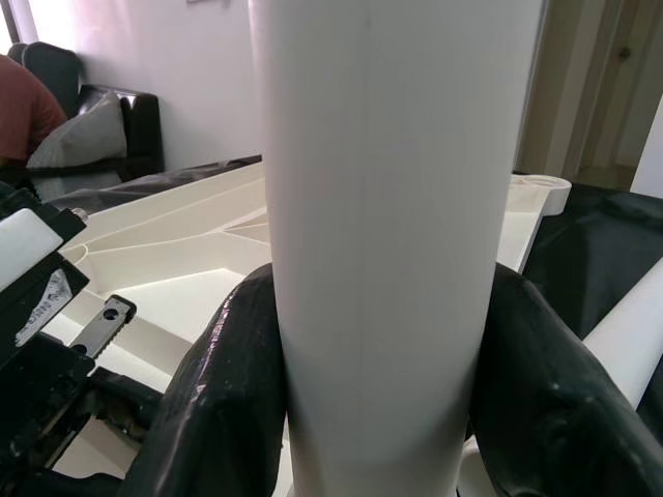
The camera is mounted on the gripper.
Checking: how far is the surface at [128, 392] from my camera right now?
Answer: 0.159 metres
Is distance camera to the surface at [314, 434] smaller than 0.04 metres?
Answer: No
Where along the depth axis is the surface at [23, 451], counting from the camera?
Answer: 0.128 metres
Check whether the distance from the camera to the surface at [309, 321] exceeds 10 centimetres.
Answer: No
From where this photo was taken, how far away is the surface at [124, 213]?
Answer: 0.339 metres
